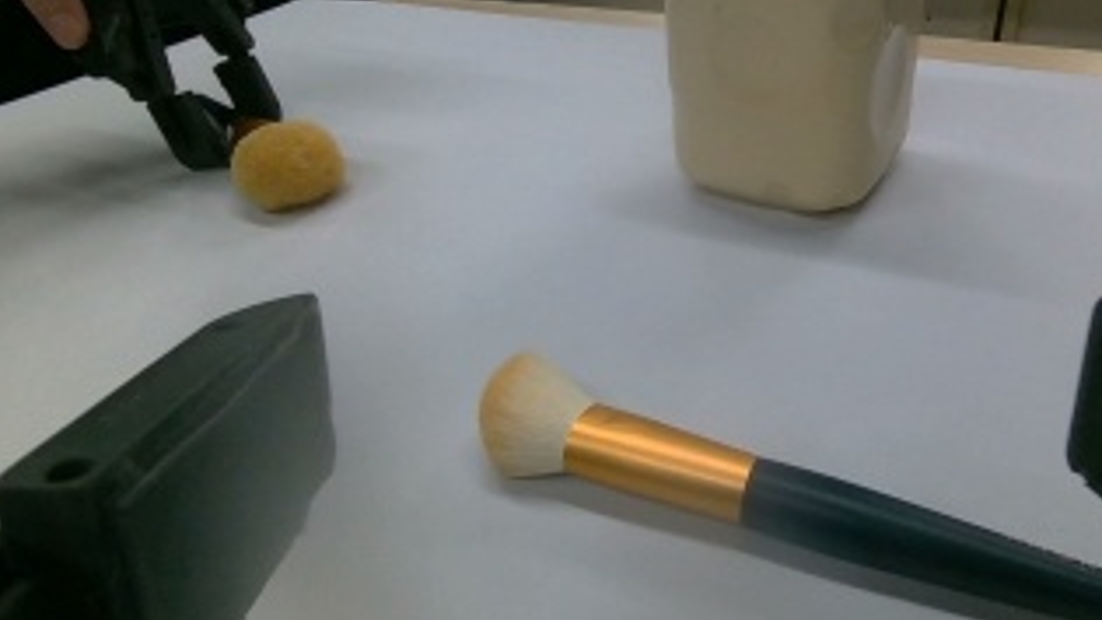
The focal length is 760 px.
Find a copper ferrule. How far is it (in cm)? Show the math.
Pixel: (641, 457)
Opposite edges: (572, 434), (742, 490)
Size in pixels = √((742 − 572)² + (490 − 434)²) = 179 px
Actual size ≈ 4.4 cm
Depth = focal length × actual size ÷ size in pixels = 760 × 4.4 ÷ 179 = 18.7 cm
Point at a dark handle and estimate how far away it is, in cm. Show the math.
Pixel: (806, 506)
Opposite edges: (985, 595), (1005, 536)
Size in pixels = √((1005 − 985)² + (595 − 536)²) = 62 px
Actual size ≈ 1.3 cm
Depth = focal length × actual size ÷ size in pixels = 760 × 1.3 ÷ 62 = 15.9 cm
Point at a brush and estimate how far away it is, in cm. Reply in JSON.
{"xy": [551, 432], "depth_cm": 19.3}
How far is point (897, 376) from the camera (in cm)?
22.0
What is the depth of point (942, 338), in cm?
23.2
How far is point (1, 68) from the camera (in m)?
1.06
